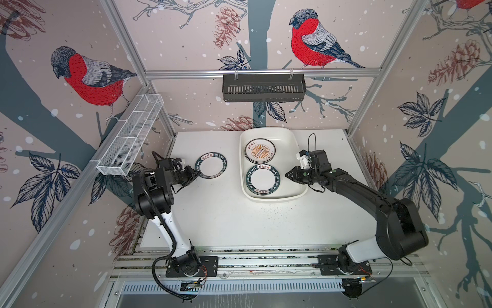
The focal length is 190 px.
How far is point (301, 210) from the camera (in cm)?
89.9
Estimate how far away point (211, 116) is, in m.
1.188
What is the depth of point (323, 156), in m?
0.703
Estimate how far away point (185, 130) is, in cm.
126.8
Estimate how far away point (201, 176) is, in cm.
101.3
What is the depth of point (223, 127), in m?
1.258
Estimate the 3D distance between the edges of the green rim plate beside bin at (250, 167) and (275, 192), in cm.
18.6
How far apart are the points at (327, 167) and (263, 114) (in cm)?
59.2
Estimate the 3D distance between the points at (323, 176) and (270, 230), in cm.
37.3
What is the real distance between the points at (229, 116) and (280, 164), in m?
0.443
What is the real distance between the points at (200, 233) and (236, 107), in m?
0.716
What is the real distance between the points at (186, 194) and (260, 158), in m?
0.448
